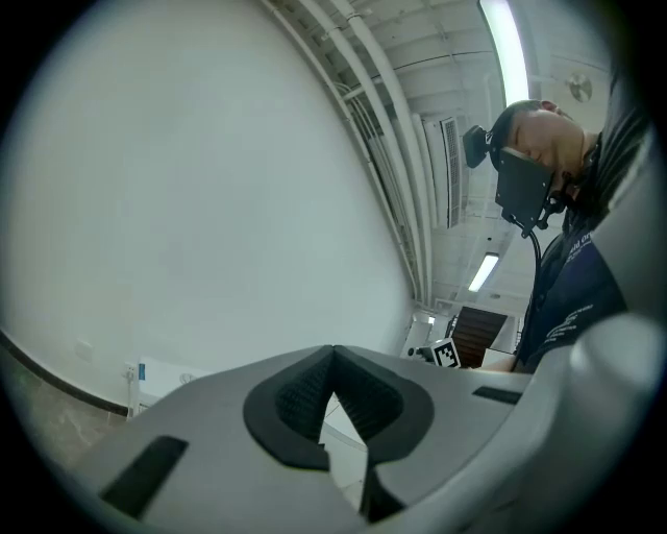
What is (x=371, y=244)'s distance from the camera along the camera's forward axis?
1886 millimetres

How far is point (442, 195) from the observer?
61.77 inches

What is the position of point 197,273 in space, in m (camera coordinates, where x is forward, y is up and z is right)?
(0.613, -0.037, -0.652)

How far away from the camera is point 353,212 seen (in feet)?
4.968

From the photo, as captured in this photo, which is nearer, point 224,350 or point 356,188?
point 224,350

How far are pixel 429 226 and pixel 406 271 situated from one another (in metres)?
1.536

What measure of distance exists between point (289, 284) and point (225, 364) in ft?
2.195

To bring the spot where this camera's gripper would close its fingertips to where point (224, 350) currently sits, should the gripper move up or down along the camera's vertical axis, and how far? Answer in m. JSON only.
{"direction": "down", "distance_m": 0.449}

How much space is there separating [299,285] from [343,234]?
2.087 ft

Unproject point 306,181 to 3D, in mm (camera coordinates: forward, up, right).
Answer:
(1033, 601, -192)

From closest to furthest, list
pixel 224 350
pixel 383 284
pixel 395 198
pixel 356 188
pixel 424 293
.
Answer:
pixel 224 350 → pixel 356 188 → pixel 395 198 → pixel 383 284 → pixel 424 293

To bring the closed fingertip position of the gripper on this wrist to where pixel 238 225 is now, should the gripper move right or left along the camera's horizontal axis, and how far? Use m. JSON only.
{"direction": "left", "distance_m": 0.509}

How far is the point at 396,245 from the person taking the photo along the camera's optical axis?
2584 mm

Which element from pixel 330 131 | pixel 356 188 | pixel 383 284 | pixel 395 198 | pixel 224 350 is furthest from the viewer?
pixel 383 284

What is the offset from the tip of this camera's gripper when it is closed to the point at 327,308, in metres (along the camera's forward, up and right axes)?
(1.316, -0.338, -0.064)

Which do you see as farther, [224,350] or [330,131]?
[330,131]

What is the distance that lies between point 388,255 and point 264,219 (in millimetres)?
1965

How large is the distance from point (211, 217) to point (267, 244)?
0.346m

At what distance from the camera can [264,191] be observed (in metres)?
0.809

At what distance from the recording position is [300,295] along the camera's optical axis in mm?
1159

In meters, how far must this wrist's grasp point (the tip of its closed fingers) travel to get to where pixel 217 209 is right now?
0.846

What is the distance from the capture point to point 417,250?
8.024 feet

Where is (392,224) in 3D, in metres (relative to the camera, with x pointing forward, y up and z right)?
(2.120, 0.591, 0.834)

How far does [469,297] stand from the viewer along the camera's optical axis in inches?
131.82

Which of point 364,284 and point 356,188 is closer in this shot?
point 356,188

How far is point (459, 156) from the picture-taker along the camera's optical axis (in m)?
1.139

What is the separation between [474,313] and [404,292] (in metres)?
2.702
